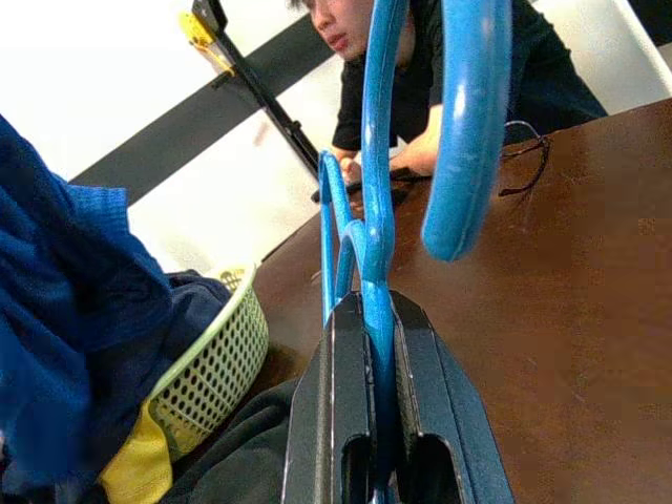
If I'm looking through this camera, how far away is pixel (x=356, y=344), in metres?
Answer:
0.080 metres
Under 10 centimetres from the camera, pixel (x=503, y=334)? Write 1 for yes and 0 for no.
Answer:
0
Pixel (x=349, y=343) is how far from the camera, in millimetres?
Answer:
80 millimetres
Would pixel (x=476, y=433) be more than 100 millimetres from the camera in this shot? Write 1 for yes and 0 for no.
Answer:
0
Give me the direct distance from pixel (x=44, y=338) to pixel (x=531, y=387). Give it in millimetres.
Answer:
308 millimetres
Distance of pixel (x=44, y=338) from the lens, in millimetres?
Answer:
292 millimetres
